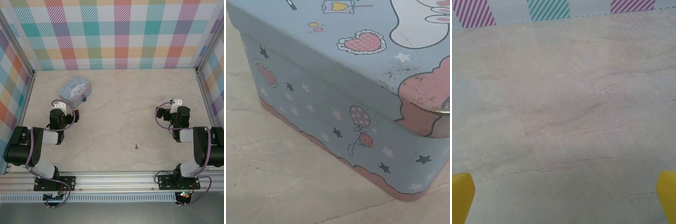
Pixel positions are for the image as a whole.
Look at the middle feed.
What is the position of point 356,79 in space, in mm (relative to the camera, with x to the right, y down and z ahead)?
(7, -12, 118)

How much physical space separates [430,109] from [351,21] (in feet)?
0.18

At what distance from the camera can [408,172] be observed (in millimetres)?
137

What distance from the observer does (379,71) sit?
0.11 metres

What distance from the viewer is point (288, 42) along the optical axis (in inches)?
5.31

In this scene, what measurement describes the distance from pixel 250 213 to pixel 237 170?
0.03 m

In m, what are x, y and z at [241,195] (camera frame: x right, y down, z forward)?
(-0.051, 0.045, 0.162)

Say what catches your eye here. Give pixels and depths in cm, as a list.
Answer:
- pale blue cartoon-printed tin [381,56]: 12.0 cm

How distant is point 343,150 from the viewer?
0.17 metres

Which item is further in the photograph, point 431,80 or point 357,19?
point 357,19

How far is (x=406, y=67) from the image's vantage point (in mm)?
115

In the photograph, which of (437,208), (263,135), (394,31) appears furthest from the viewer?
(263,135)

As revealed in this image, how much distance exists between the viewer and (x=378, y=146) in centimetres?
13.8

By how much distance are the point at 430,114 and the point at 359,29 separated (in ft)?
0.16

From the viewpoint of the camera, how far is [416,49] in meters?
0.12

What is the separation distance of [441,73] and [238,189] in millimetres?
119

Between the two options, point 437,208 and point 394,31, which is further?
point 437,208

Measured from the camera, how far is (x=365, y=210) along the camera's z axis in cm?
15.4
